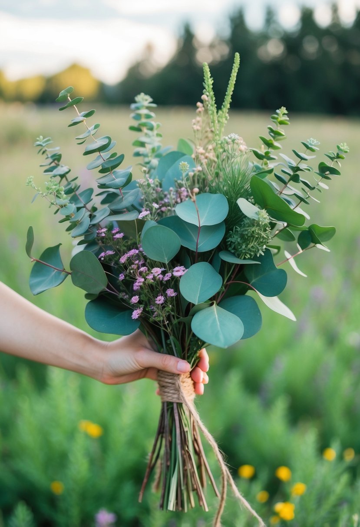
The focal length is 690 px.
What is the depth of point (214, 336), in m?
0.786
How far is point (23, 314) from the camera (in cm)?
110.0
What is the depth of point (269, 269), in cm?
88.4
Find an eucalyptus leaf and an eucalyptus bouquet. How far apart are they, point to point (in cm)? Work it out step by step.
Eucalyptus leaf: at (192, 233), depth: about 86.4 cm
Eucalyptus bouquet: at (181, 253), depth: about 90.2 cm
Difference in the image plane: about 2.7 cm
Depth difference = 90.2 - 86.4 = 3.8 cm
Straight-line distance = sqrt(difference in the image plane^2 + depth difference^2) = sqrt(2.7^2 + 3.8^2) = 4.7 cm
